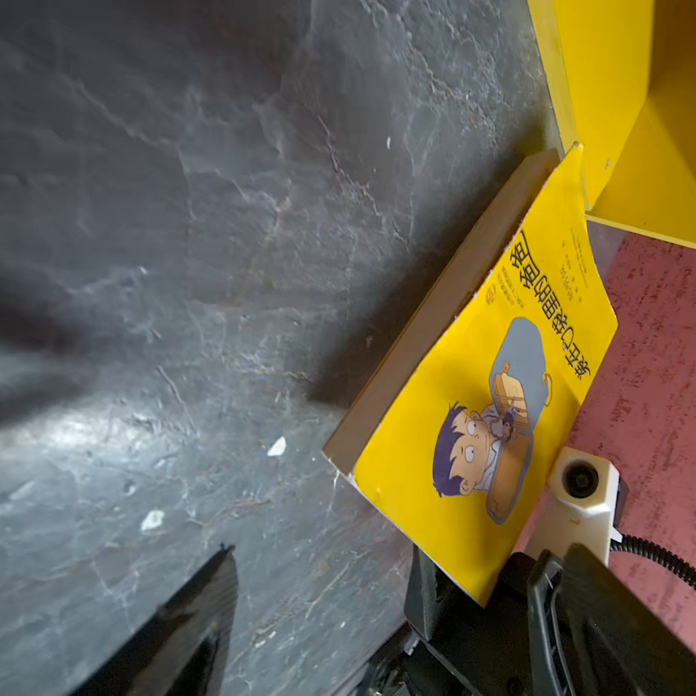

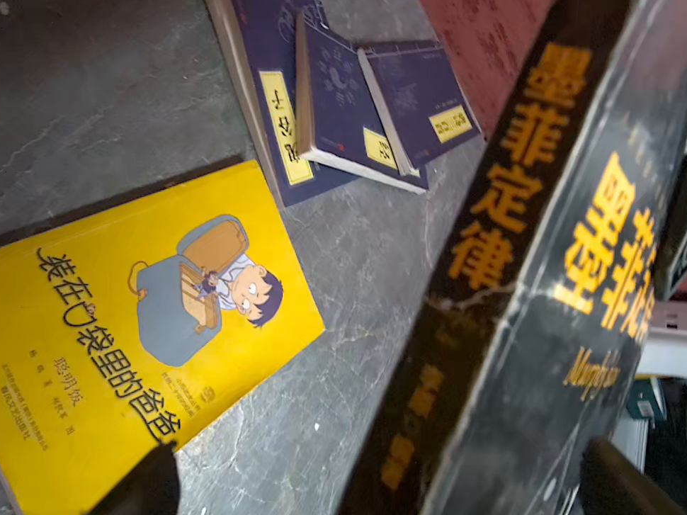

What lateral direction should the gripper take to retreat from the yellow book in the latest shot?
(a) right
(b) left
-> a
